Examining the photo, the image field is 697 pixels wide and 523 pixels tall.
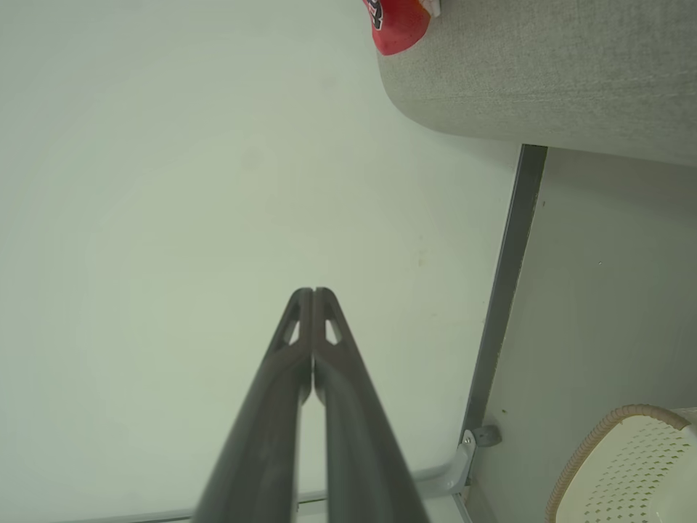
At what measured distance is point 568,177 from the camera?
23.06 inches

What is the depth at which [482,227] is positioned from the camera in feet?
2.163

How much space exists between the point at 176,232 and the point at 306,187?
0.221m

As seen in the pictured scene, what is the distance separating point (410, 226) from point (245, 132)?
308mm

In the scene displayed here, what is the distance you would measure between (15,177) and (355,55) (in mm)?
516

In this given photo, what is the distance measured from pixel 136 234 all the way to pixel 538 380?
29.92 inches

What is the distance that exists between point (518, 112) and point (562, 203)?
0.432 meters

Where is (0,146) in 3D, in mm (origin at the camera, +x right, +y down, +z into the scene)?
(-483, -162, 459)

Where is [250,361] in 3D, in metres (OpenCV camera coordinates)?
(-0.190, 0.194, 0.669)

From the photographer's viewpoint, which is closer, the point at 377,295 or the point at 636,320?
the point at 636,320

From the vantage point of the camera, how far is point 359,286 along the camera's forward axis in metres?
0.661

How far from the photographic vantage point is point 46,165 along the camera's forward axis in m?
0.484

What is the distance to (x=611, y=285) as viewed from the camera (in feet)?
1.704

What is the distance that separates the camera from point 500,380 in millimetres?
786

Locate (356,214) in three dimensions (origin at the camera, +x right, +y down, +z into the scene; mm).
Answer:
(13, -79, 606)

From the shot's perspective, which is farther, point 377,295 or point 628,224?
point 377,295

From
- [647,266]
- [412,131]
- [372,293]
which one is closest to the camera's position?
[647,266]

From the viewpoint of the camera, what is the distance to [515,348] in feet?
2.405

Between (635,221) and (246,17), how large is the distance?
0.577m

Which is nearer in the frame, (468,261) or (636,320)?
(636,320)

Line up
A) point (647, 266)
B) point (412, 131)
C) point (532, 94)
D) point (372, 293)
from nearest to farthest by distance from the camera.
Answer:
point (532, 94) < point (647, 266) < point (412, 131) < point (372, 293)

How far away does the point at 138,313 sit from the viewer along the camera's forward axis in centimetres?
59.7

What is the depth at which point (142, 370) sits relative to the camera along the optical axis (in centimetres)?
64.0
